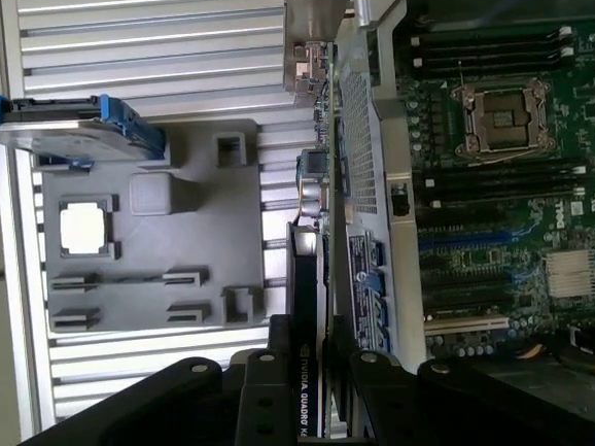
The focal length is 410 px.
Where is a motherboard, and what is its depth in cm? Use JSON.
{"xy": [508, 103], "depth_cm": 39.7}
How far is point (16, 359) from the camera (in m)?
0.410
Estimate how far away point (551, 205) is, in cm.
40.1
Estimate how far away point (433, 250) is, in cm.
39.8
